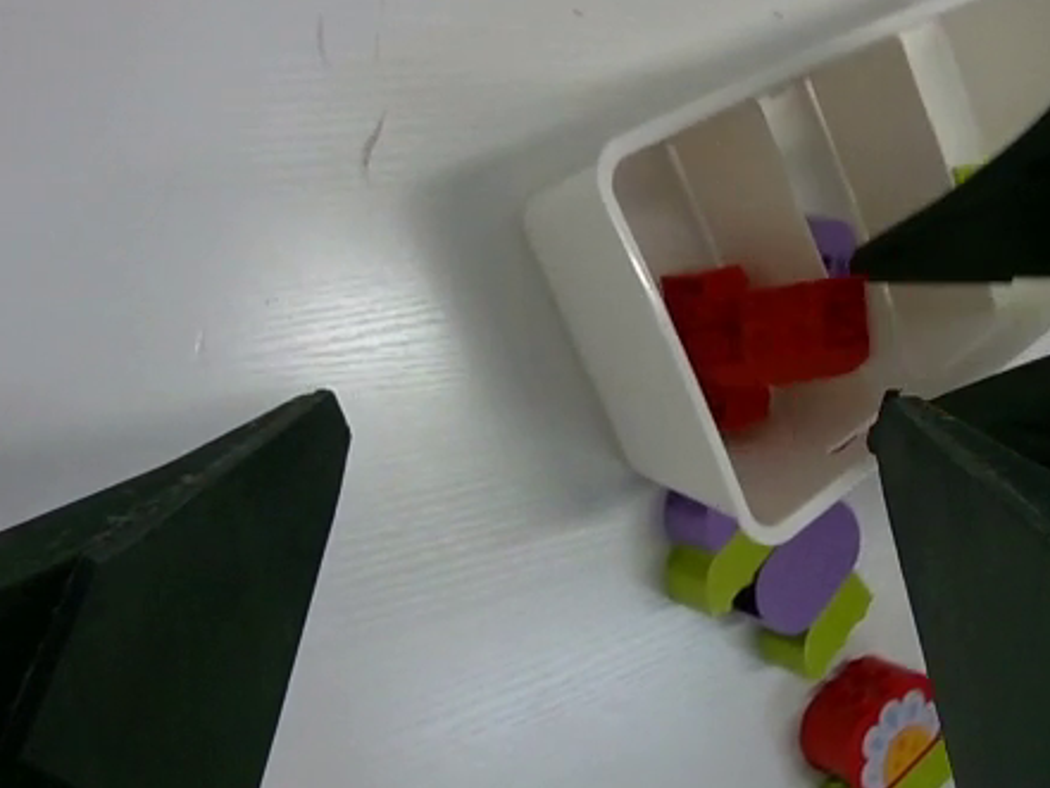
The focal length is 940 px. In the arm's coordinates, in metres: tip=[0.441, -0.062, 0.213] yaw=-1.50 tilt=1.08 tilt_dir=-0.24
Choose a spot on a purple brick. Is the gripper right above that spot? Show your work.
Purple brick: at (696, 524)
Going straight down, the gripper lands at: (331, 418)
Error right in the image: about 0.138 m
Error up in the image: about -0.042 m
Image right, in the arm's axes = (cos(yaw), sin(yaw)) = (cos(-1.50), sin(-1.50)) = (0.071, -0.997)
Image up, in the arm's axes = (-sin(yaw), cos(yaw)) = (0.997, 0.071)
Move = error right * image right + error up * image up = 0.138 * (0.071, -0.997) + (-0.042) * (0.997, 0.071) = (-0.032, -0.141) m
Target = tip + move = (0.441, -0.062) + (-0.032, -0.141) = (0.409, -0.203) m
Distance to move = sqrt((-0.032)^2 + (-0.141)^2) = 0.145 m
Lined up (within 0.02 m)? 0.145 >= 0.02, so no
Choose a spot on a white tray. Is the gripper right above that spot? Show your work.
White tray: at (855, 132)
Going straight down, the gripper lands at: (331, 418)
Error right in the image: about 0.225 m
Error up in the image: about 0.130 m
Image right, in the arm's axes = (cos(yaw), sin(yaw)) = (cos(-1.50), sin(-1.50)) = (0.071, -0.997)
Image up, in the arm's axes = (-sin(yaw), cos(yaw)) = (0.997, 0.071)
Move = error right * image right + error up * image up = 0.225 * (0.071, -0.997) + 0.130 * (0.997, 0.071) = (0.146, -0.215) m
Target = tip + move = (0.441, -0.062) + (0.146, -0.215) = (0.587, -0.277) m
Distance to move = sqrt(0.146^2 + (-0.215)^2) = 0.260 m
Lined up (within 0.02 m)? 0.260 >= 0.02, so no
